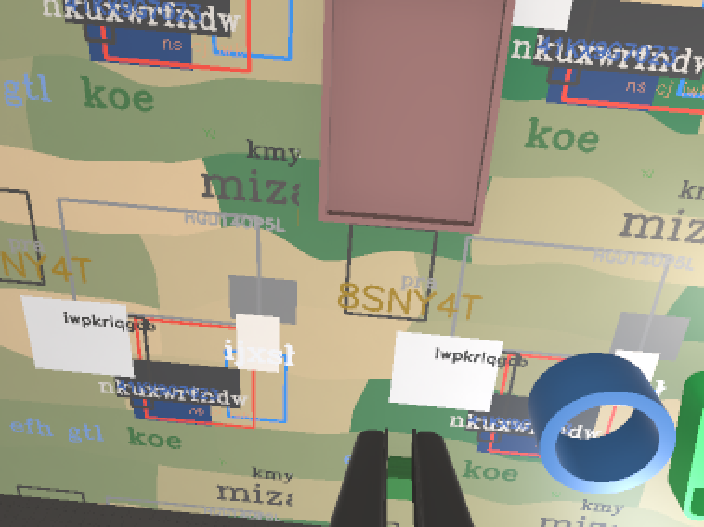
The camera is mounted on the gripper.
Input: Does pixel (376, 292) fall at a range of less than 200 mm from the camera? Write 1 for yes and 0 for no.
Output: 0
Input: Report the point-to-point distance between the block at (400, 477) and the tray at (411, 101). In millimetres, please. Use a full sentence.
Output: The direct distance between the block at (400, 477) and the tray at (411, 101) works out to 311 mm.
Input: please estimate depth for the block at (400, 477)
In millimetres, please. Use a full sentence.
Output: The block at (400, 477) appears at a camera distance of 486 mm.
